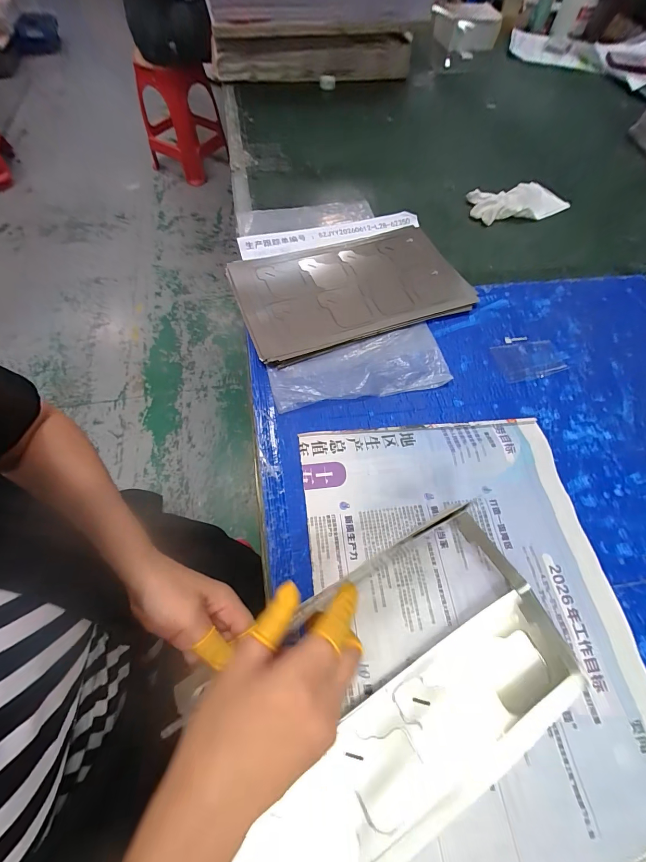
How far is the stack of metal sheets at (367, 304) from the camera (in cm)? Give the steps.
Opposite edges: (245, 326), (452, 266)
Actual span ~ 30.5 cm
Apparent span = sqrt((452 - 245)**2 + (326 - 266)**2) = 216 px
Focal length ~ 330 px
Distance from the camera = focal length * actual span / apparent span = 330 * 30.5 / 216 = 46.6 cm
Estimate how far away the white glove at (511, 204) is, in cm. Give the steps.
Opposite edges: (469, 214), (569, 204)
Actual span ~ 17.8 cm
Apparent span = sqrt((569 - 469)**2 + (214 - 204)**2) = 100 px
Distance from the camera = focal length * actual span / apparent span = 330 * 17.8 / 100 = 58.7 cm
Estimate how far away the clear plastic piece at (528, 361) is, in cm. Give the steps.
Opposite edges: (497, 367), (559, 352)
Actual span ~ 8.3 cm
Apparent span = sqrt((559 - 497)**2 + (367 - 352)**2) = 64 px
Distance from the camera = focal length * actual span / apparent span = 330 * 8.3 / 64 = 42.8 cm
